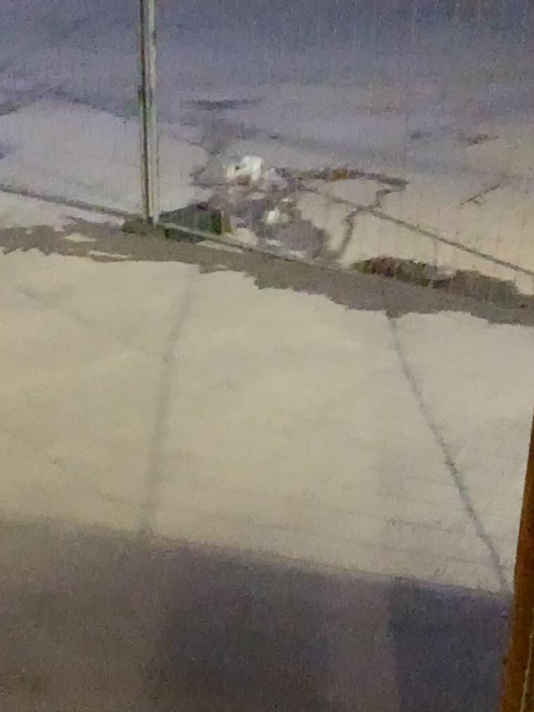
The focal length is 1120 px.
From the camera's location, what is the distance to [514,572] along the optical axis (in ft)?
3.64

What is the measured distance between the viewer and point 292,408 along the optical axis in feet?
12.9

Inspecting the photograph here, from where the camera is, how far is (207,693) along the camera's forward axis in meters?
2.31

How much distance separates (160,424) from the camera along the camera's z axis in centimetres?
381

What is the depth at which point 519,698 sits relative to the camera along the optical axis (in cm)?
108

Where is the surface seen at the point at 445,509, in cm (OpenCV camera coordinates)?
(51, 43, 317)

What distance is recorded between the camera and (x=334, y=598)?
2689mm

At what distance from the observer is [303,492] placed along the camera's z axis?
10.8 ft

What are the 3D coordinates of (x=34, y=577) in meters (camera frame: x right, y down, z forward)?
(-0.59, 0.56, 2.78)

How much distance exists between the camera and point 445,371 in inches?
168

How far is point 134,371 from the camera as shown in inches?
171

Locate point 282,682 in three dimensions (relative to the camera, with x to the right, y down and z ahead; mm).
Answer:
(34, 699, 2345)
